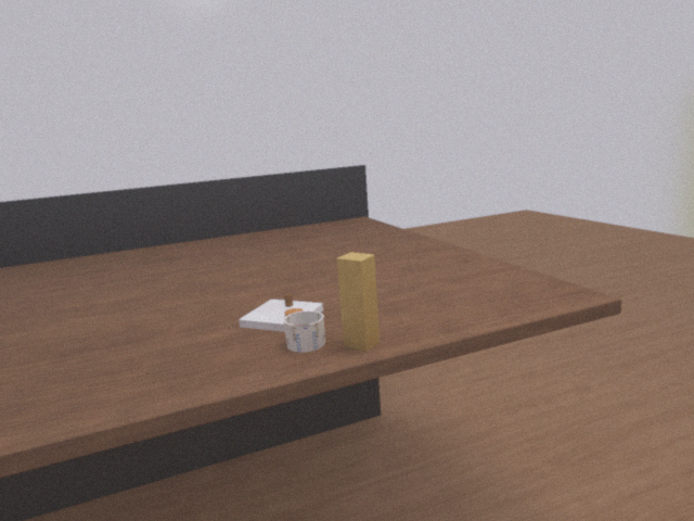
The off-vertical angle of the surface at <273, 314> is 90°.
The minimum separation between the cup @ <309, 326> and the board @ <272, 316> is 1 inch.
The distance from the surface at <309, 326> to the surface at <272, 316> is 6 inches.
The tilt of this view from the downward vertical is 75°.
